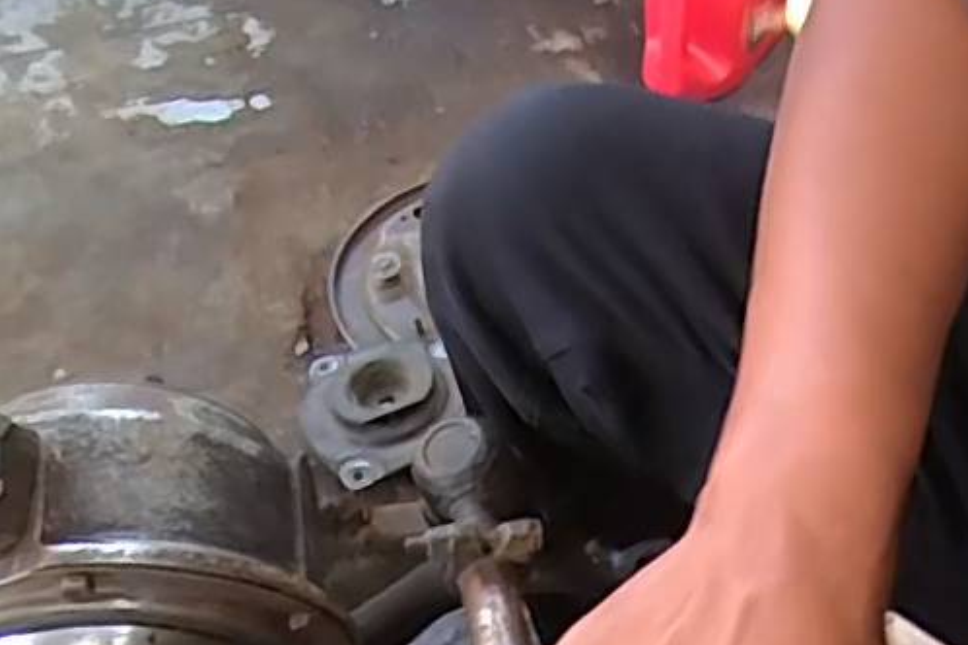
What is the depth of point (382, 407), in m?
0.841
